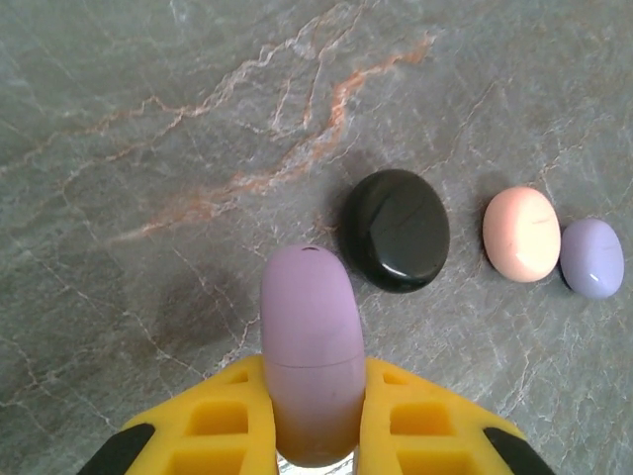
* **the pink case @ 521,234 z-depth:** 7.4 inches.
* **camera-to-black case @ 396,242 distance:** 5.7 inches.
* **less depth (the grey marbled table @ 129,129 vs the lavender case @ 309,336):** The lavender case.
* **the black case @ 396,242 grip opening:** 1.9 inches.
